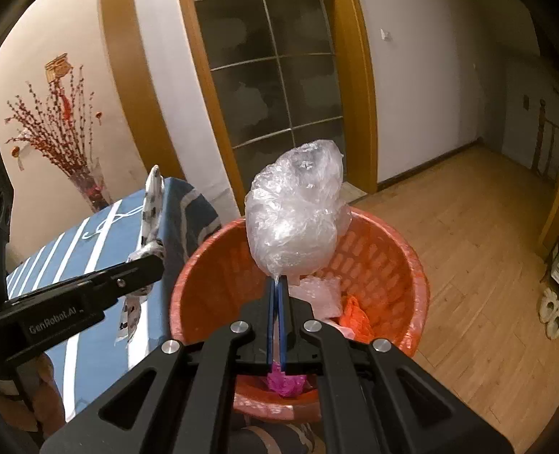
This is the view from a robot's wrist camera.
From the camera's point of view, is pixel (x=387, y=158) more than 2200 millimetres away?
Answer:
No.
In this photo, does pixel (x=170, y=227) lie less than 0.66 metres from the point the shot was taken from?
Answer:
Yes.
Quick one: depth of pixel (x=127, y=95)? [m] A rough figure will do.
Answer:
Approx. 0.65 metres.
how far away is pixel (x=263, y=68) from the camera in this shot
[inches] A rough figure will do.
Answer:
Approx. 43 inches.
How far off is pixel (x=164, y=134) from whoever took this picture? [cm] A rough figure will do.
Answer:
Approx. 82 centimetres.
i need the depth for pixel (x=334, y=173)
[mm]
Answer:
Approx. 132 millimetres.
